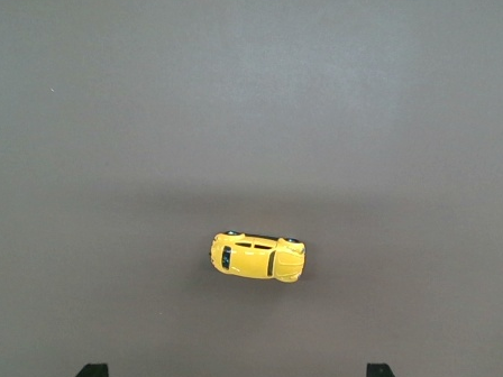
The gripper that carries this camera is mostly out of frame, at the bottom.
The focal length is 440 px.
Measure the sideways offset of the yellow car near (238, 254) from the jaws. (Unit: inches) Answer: left by 0.8 inches
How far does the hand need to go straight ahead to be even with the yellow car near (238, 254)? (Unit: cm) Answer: 30.6 centimetres
